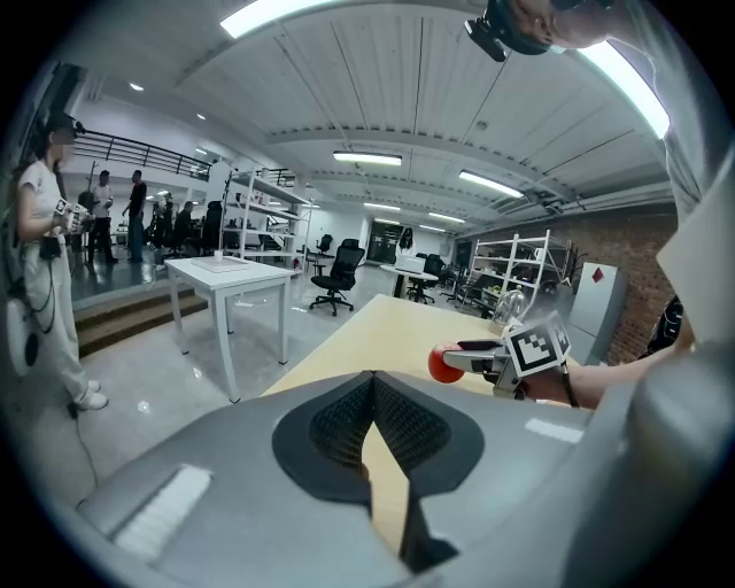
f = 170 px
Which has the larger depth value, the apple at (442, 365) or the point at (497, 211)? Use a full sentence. Comparing the point at (497, 211) and the apple at (442, 365), the more distant object is the point at (497, 211).
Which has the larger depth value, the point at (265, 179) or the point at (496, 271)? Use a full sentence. Comparing the point at (496, 271) and the point at (265, 179), the more distant object is the point at (496, 271).
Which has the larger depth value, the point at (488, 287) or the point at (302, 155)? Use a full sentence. Comparing the point at (302, 155) and the point at (488, 287), the more distant object is the point at (488, 287).
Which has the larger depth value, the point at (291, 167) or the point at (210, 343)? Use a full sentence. Comparing the point at (210, 343) and the point at (291, 167), the more distant object is the point at (291, 167).
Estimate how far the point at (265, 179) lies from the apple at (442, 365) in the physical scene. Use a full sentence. Going straight from the apple at (442, 365) to the point at (265, 179) covers 3.27 m.
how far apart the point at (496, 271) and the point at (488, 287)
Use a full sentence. The estimated distance from the point at (488, 287) to the point at (496, 271) is 0.47 m.
